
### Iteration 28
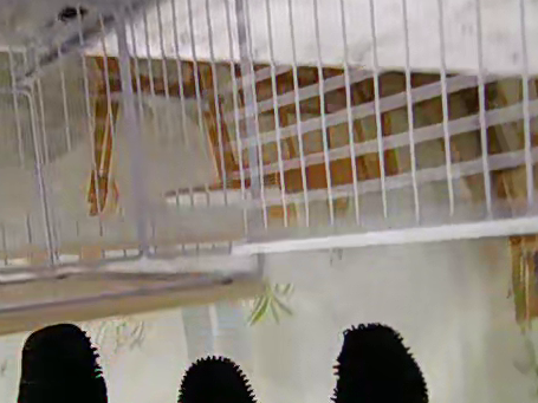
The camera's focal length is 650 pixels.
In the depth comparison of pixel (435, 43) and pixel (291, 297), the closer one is pixel (435, 43).

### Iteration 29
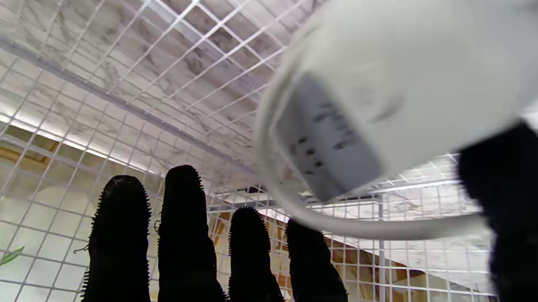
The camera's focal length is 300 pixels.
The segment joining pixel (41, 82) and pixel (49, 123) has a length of 88 mm.
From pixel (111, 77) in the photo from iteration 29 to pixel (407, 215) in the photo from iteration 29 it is 370 mm.
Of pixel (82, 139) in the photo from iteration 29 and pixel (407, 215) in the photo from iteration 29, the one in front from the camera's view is pixel (82, 139) in the photo from iteration 29.
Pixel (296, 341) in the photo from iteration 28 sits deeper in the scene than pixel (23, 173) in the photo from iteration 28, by 105 mm.
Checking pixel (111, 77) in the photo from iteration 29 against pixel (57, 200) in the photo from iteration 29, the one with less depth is pixel (111, 77) in the photo from iteration 29.
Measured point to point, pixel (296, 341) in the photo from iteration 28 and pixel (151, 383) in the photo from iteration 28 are 191 mm apart.
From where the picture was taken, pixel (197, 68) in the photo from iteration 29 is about 195 mm away.
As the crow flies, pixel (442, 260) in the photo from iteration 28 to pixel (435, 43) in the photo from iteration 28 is 423 mm.
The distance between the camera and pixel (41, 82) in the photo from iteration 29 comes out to 246 mm.
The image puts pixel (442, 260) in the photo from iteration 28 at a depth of 939 mm.
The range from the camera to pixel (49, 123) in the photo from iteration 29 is 316 mm.
